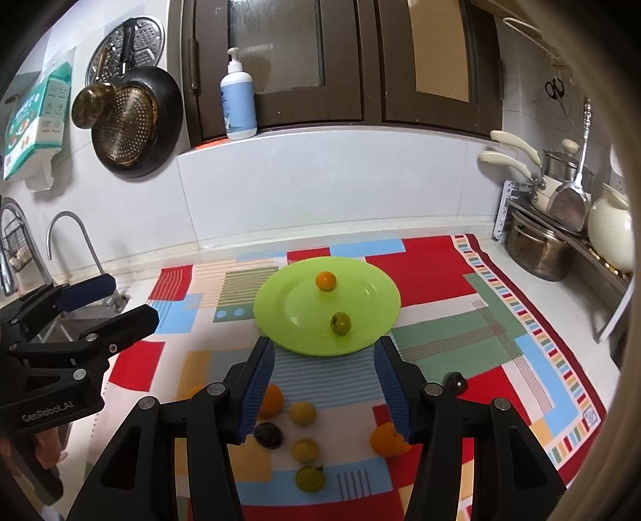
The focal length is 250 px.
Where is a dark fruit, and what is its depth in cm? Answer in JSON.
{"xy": [268, 435], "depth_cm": 19.6}
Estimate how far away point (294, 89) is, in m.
0.380
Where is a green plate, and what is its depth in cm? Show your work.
Pixel: (292, 311)
Opposite edges: (254, 306), (400, 306)
Apparent size = 400 - 254 = 146 px
Physical size: about 21.3 cm
Depth = focal length * physical size / apparent size = 250 * 21.3 / 146 = 36.5 cm
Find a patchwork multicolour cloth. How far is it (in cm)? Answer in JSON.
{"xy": [464, 319], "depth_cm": 33.1}
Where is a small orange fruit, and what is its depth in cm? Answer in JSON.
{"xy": [386, 442], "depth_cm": 17.5}
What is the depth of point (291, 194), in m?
0.442
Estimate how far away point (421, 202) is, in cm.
48.4
